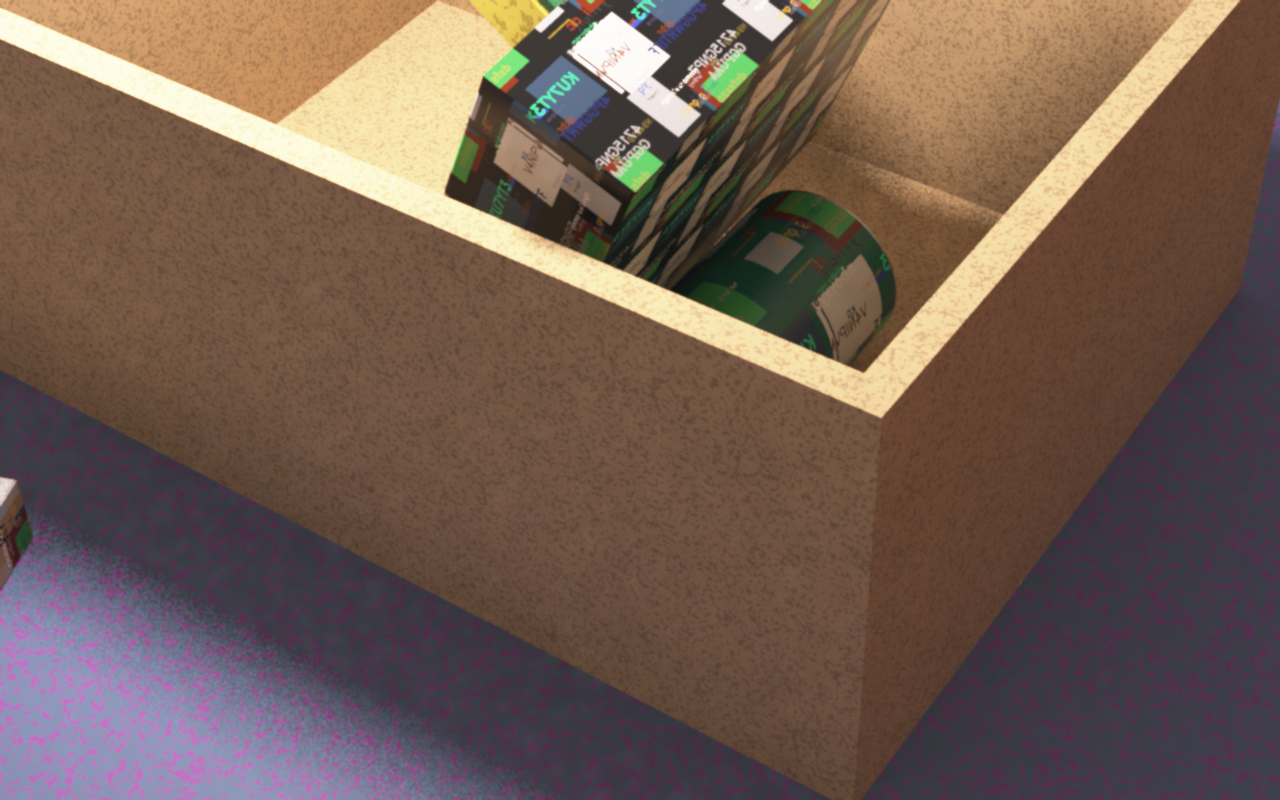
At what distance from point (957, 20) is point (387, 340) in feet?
0.96

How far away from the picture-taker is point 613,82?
2.160ft

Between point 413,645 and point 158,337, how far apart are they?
0.14 m

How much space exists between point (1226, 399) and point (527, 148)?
1.060ft

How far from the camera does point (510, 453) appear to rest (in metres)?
0.71

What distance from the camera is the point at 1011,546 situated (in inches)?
29.70

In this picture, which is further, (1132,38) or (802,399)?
(1132,38)

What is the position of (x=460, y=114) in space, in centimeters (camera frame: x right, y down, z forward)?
(-7.7, -12.3, 98.2)

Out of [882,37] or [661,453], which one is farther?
[882,37]

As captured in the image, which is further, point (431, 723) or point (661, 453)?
point (431, 723)

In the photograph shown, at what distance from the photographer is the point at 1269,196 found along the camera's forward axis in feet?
3.07

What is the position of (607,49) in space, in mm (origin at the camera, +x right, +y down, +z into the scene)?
(-9, -102, 664)

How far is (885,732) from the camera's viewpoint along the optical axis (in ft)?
2.34

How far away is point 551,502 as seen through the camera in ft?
2.33

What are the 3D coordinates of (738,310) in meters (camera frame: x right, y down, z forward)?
(0.034, -0.031, 0.786)

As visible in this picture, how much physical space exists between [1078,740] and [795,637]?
11.6 centimetres

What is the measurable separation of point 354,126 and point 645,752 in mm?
358

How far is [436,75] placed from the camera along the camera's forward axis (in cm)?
100.4

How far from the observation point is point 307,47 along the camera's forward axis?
0.98 m

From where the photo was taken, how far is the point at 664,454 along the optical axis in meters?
0.66

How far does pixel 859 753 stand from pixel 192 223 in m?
0.27

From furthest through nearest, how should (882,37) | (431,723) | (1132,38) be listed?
(882,37)
(1132,38)
(431,723)

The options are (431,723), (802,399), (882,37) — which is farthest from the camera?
(882,37)
